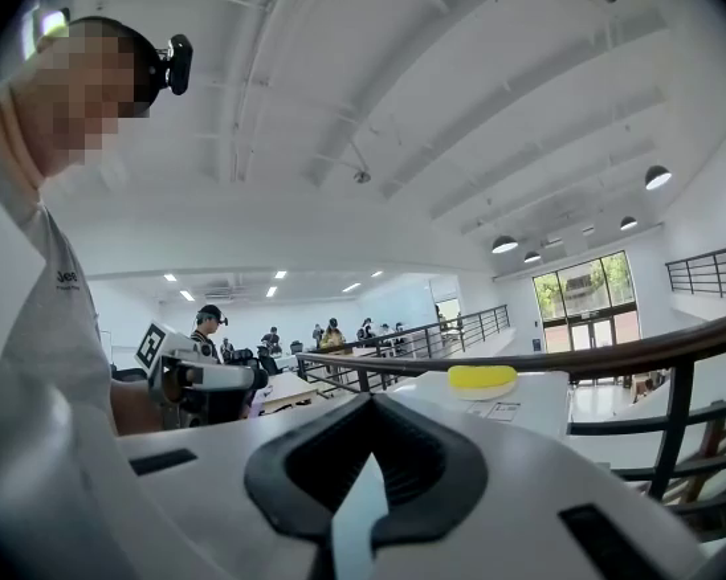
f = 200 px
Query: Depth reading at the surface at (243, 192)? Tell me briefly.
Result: It's 2.39 metres away.
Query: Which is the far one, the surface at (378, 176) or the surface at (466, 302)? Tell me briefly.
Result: the surface at (466, 302)
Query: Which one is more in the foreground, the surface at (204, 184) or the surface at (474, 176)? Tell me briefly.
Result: The surface at (204, 184) is nearer the lens.
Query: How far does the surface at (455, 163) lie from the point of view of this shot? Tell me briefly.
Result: Around 2.95 metres.
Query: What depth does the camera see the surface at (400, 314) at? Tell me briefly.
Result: Roughly 6.04 metres from the viewpoint.
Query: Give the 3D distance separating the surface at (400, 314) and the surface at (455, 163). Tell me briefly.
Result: 4.32 metres or so.
